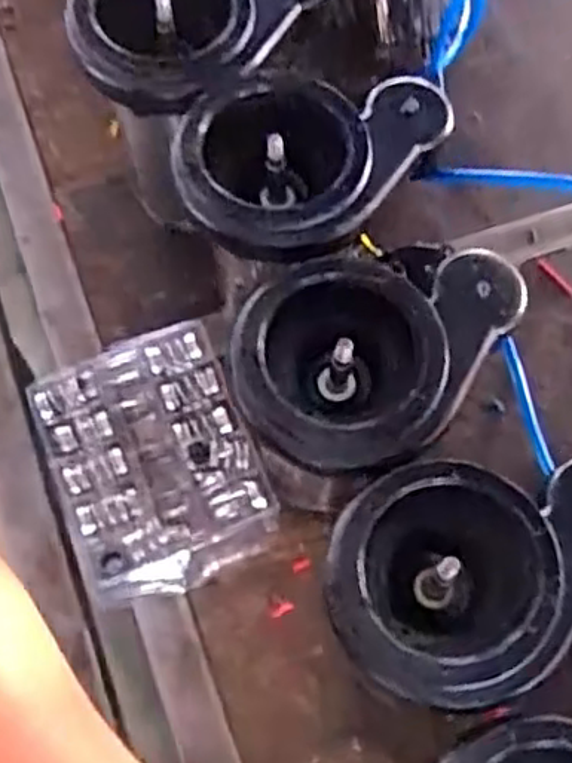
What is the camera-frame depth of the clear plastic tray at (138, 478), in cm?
61.2
